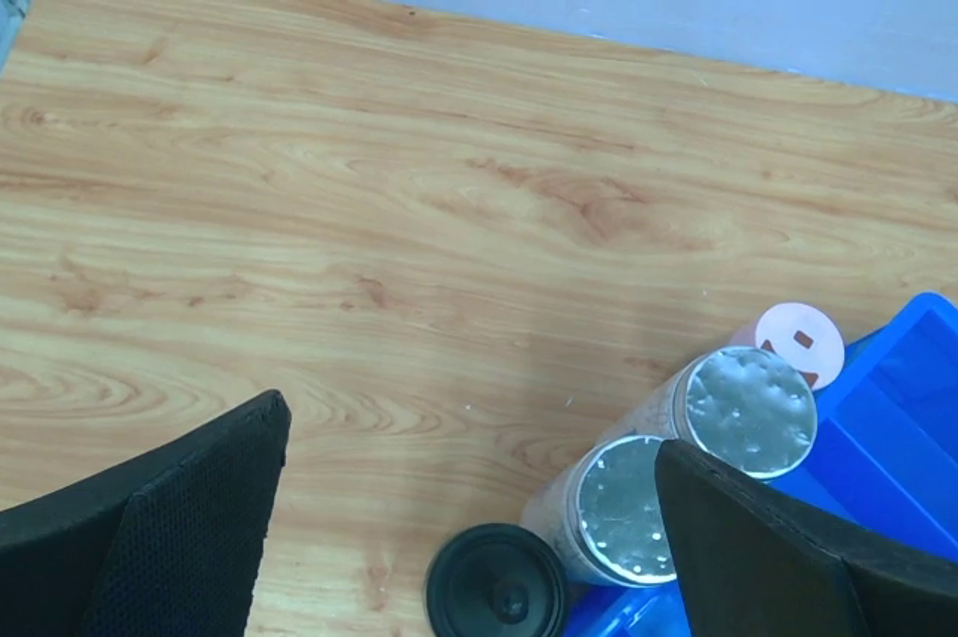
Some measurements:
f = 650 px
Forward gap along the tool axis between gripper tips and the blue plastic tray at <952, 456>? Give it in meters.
0.145 m

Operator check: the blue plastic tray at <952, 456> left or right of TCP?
Right

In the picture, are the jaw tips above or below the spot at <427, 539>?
Above

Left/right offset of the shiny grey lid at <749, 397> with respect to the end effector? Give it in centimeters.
Right: 11.2 cm

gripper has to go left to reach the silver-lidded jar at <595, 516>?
No

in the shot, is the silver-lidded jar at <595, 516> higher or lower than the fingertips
Lower

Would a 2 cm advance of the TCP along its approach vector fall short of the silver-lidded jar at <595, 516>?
Yes

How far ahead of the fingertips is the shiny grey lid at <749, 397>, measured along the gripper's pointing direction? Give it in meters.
0.079 m

